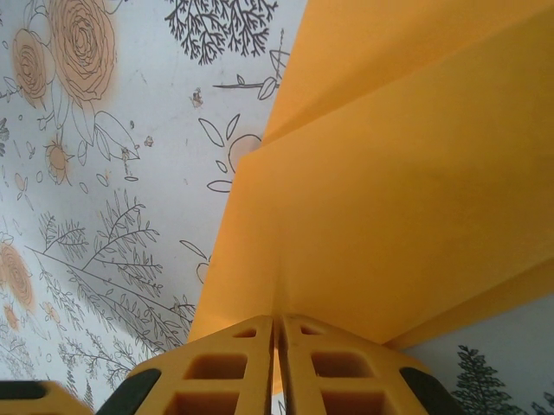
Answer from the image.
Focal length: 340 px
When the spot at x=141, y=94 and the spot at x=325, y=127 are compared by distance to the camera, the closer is the spot at x=325, y=127.
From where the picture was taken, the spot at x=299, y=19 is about 7 centimetres away.
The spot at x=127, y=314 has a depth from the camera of 14 centimetres.
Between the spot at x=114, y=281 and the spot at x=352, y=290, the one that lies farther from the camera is the spot at x=114, y=281.
